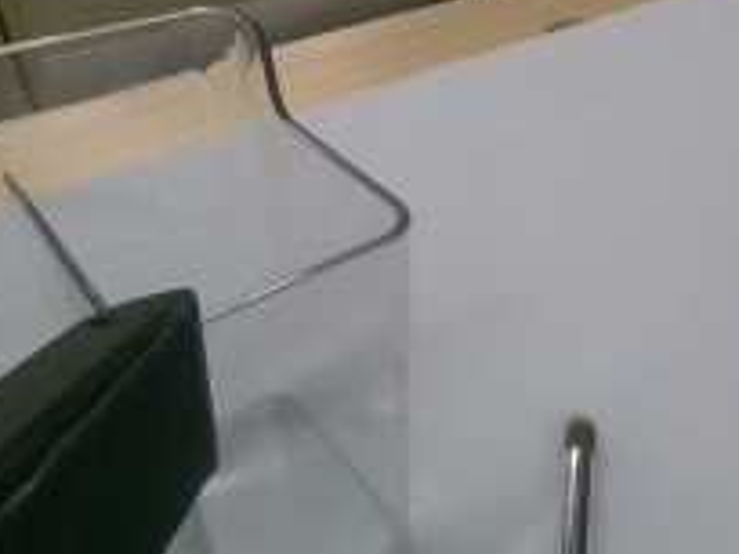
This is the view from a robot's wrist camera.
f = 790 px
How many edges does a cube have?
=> 12 edges
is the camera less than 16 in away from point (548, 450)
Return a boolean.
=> True
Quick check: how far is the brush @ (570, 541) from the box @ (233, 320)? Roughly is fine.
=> About 4 in.
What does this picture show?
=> It shows a clear plastic container on a white surface, with a dark gripper finger at the lower left and a thin metallic rod with a brownish tip at the lower right.
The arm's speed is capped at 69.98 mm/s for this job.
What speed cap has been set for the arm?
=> 69.98 mm/s
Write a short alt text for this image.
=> A clear open-topped container and a shiny thin rod on a white surface.
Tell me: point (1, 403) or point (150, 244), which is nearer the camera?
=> Point (1, 403).
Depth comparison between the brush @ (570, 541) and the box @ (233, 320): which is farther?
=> The brush.
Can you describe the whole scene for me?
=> A transparent open container stands on a white surface, with a dark gripper finger in front of it. To the right, a slim silvery object with a rounded brown tip comes up from the bottom edge. Light-coloured wood runs along the far edge of the white surface.
